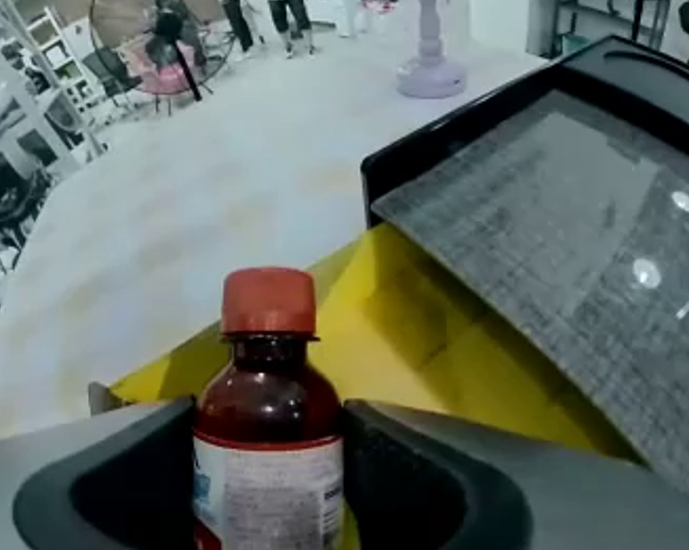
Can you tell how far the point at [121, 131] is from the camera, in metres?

3.138 m.

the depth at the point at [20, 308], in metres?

0.188 m.

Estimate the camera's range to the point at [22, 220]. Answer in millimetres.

924 mm.

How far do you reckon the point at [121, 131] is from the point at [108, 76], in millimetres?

732 mm.

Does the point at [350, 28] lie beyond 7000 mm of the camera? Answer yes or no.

No.

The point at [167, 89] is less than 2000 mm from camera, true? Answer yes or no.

No.

